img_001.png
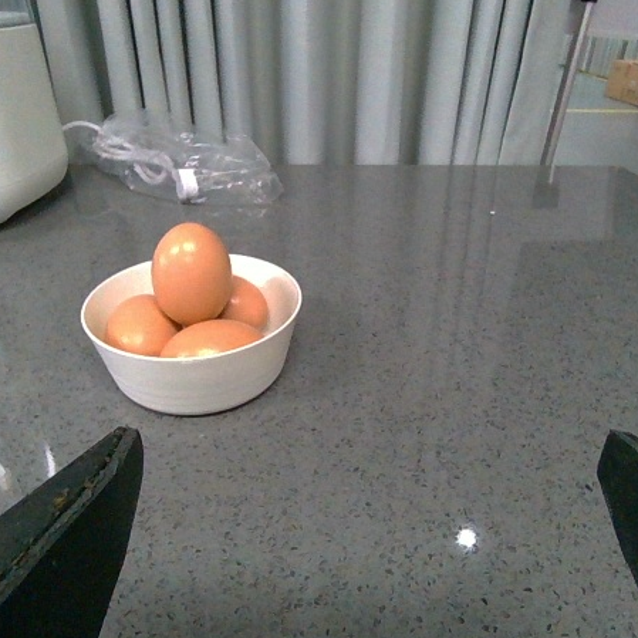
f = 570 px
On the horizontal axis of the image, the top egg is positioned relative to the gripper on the left.
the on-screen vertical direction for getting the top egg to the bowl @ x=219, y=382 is down
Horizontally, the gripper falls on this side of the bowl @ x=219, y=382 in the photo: right
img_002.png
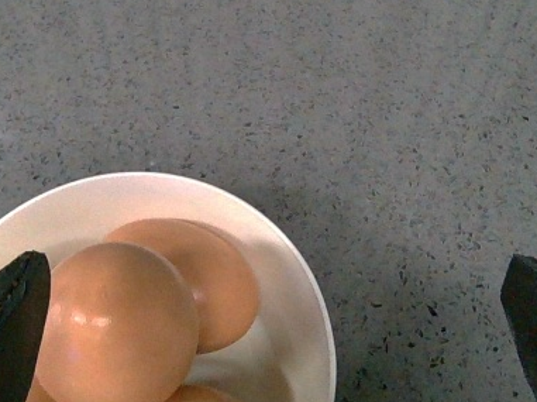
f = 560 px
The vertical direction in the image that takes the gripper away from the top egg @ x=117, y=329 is up.
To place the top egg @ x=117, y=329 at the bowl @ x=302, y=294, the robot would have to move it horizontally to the right in the image.
